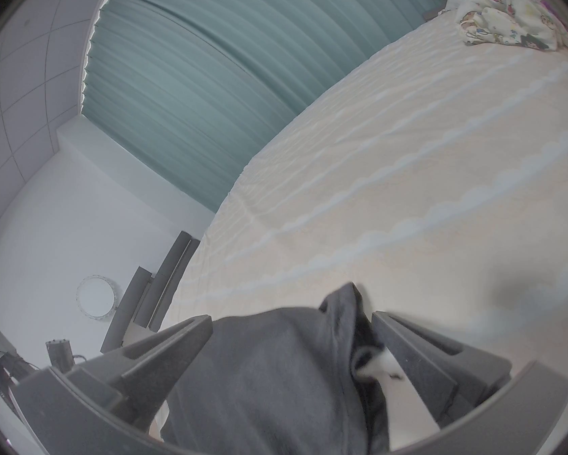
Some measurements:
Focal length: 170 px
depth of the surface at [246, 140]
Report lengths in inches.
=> 60.6
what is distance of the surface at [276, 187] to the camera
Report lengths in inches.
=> 15.4
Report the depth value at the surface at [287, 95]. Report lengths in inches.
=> 45.9
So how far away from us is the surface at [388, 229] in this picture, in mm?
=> 124
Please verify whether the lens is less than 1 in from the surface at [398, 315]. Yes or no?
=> No
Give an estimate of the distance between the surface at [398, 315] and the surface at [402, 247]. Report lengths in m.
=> 0.047
